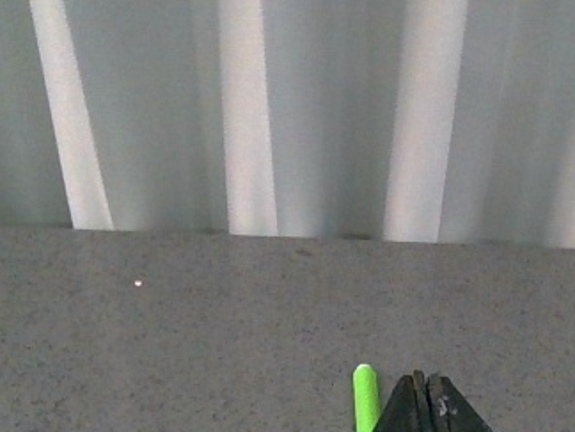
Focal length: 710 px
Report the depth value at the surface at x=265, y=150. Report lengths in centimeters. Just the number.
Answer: 60.8
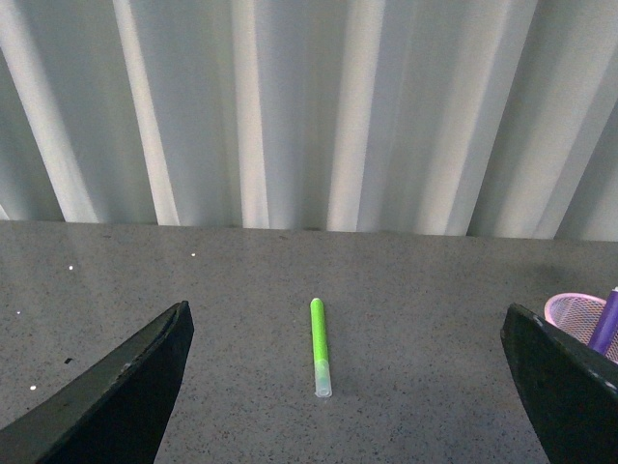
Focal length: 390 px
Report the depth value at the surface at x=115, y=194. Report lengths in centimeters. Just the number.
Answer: 67.2
